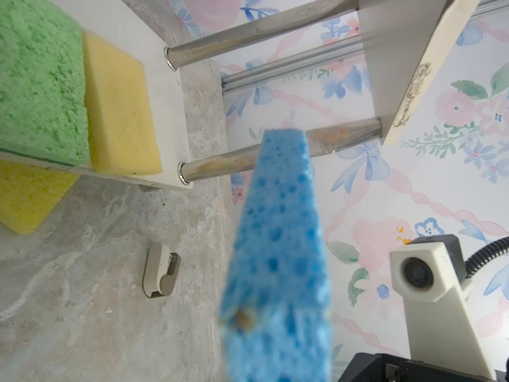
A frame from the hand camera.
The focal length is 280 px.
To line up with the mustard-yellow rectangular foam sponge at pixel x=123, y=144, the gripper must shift left.
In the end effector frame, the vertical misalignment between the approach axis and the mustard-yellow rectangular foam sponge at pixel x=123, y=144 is 1.5 cm up.
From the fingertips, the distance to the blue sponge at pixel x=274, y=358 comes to 4.9 cm.
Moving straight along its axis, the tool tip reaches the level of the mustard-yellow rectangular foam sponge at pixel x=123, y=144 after 19.0 cm.
